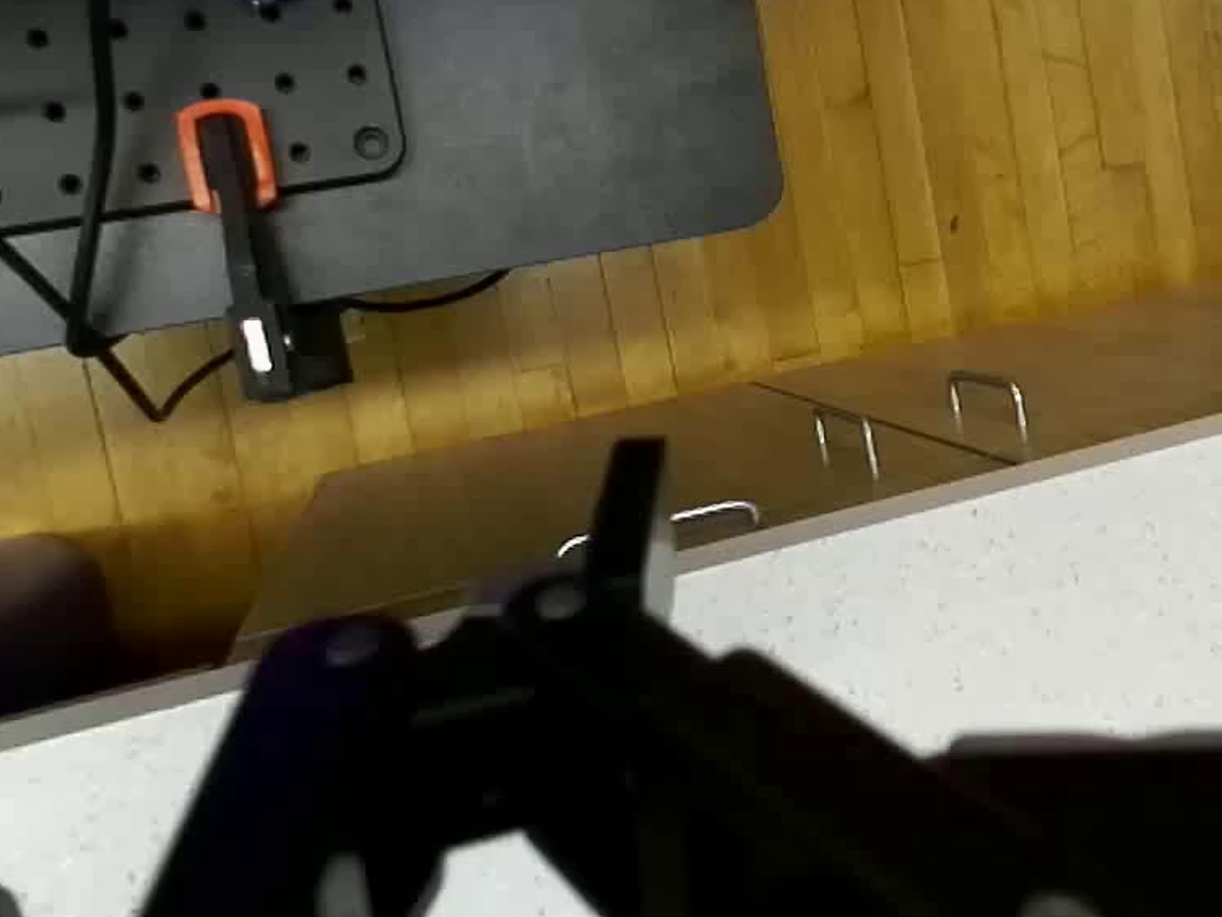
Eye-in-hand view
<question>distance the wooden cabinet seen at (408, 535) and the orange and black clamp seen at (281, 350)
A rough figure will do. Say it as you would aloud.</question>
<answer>Forty-two centimetres.</answer>
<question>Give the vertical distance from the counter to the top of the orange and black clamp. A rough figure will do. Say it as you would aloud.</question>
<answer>Three centimetres.</answer>
